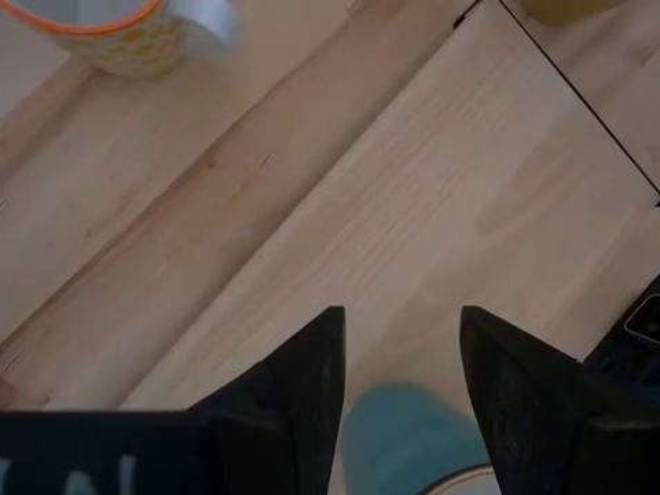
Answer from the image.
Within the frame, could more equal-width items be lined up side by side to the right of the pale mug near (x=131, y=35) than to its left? Yes
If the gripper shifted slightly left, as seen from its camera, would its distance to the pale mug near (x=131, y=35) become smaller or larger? Smaller
